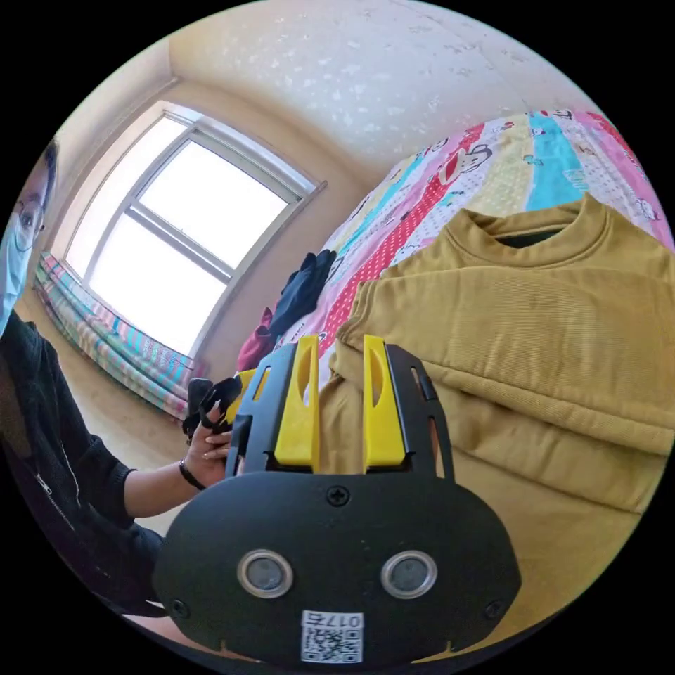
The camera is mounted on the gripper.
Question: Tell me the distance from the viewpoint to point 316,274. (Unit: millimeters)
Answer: 678 mm from the camera.

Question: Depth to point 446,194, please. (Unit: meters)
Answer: The depth is 0.332 m.

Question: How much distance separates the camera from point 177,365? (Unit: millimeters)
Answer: Its depth is about 1241 mm.

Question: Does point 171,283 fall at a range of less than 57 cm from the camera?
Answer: nope

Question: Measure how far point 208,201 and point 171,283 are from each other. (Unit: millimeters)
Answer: 726 mm or so.

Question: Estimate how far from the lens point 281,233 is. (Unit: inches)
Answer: Estimated at 50.8 in.

